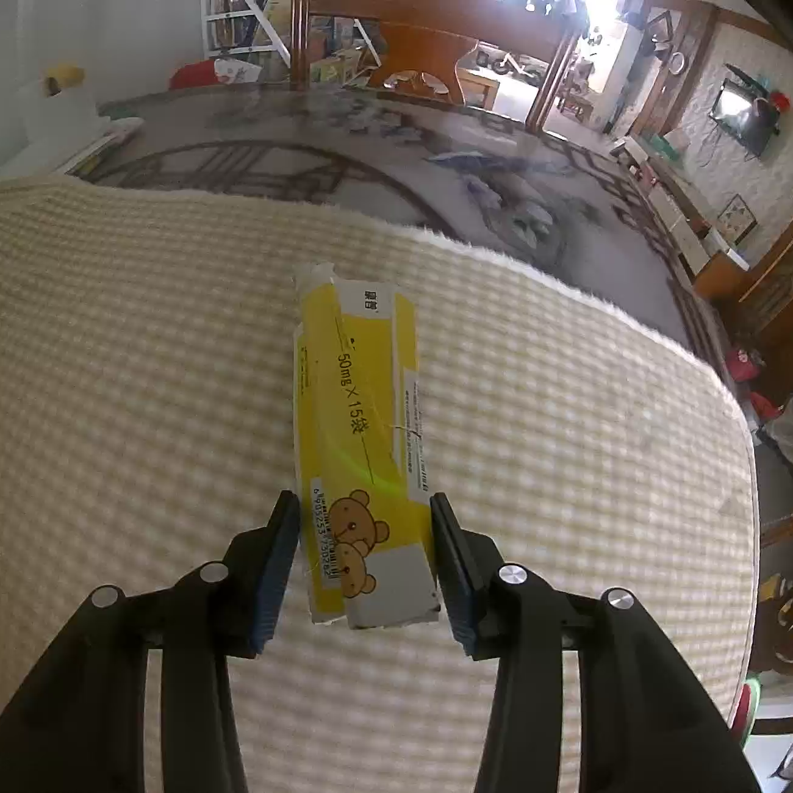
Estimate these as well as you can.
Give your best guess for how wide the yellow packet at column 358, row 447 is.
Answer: 34 mm
